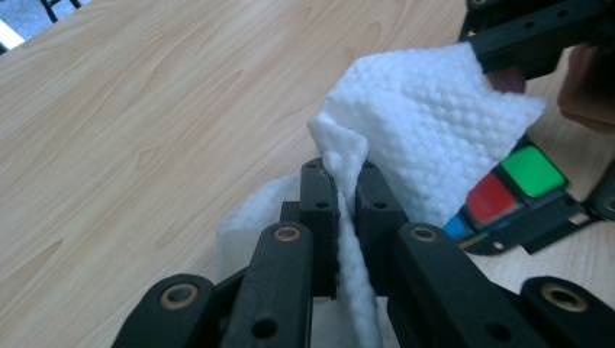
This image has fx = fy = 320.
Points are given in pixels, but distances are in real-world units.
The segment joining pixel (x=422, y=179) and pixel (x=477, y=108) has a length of three centimetres.
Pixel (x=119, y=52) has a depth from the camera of twenty-eight centimetres.
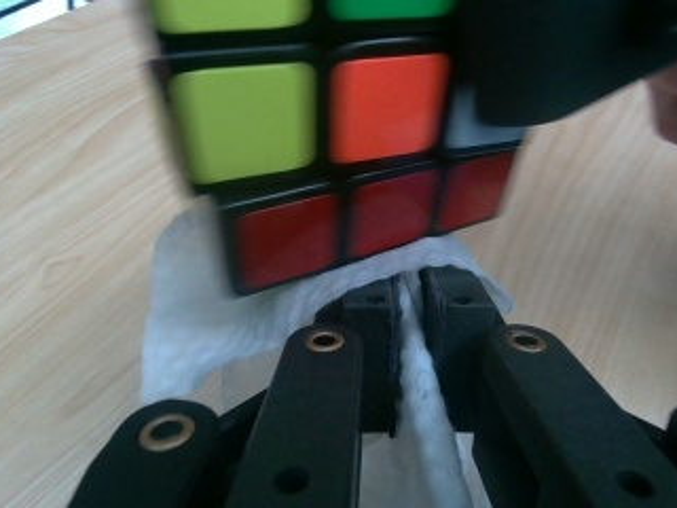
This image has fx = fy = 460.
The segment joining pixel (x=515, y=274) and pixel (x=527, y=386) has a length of seventeen centimetres.
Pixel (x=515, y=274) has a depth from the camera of twenty-three centimetres.
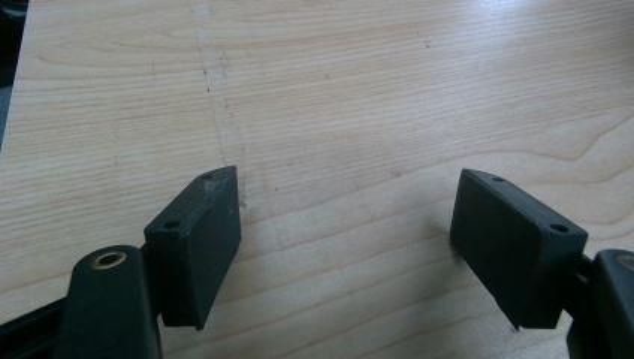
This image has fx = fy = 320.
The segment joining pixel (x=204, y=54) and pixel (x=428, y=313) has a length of thirteen centimetres.
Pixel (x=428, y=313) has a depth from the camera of nine centimetres.
